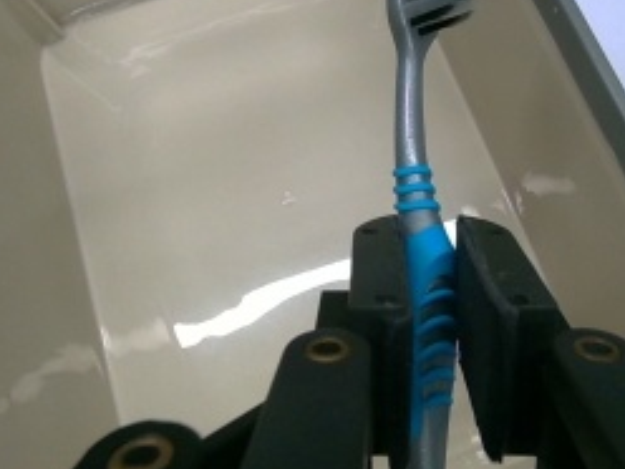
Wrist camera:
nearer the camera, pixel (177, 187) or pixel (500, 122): Pixel (500, 122).
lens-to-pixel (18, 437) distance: 0.168 metres.
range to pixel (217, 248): 0.228 metres.
